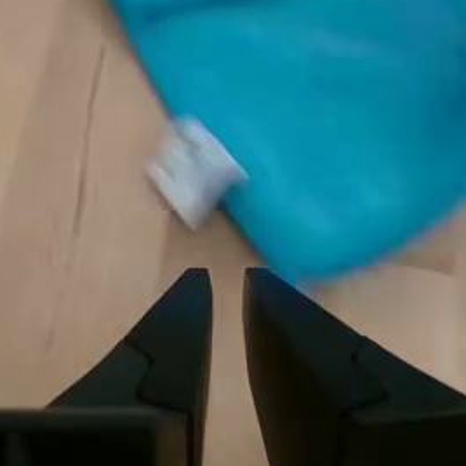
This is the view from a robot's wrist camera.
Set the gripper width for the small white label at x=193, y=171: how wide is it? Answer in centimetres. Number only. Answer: 2.5
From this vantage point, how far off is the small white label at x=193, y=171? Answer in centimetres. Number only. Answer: 16.3
